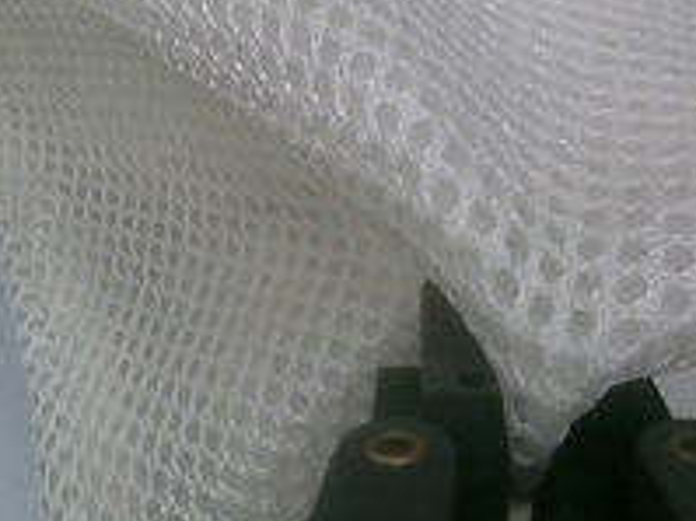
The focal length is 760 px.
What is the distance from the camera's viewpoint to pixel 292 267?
0.424 ft

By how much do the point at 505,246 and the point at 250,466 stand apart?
0.057m

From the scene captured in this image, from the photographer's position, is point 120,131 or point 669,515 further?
point 120,131

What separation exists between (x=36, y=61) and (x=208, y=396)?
0.077 meters

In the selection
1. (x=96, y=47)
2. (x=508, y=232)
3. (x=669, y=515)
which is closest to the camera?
(x=669, y=515)

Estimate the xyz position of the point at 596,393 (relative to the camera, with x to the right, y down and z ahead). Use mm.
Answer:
(28, 15, 83)

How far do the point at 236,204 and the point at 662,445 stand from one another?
88mm

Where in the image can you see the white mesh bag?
[389, 124]

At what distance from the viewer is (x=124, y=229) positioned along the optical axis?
15.9 centimetres

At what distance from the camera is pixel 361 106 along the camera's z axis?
0.094 m

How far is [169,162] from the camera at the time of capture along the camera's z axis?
0.146 meters

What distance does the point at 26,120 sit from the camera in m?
0.172

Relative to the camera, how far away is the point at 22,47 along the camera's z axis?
0.516ft

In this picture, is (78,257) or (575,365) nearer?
(575,365)

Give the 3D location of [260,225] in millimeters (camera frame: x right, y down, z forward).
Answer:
(-15, -6, 134)

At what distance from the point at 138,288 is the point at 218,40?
67 millimetres

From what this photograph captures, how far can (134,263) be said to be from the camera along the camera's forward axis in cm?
15.7

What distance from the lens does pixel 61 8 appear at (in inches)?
5.48
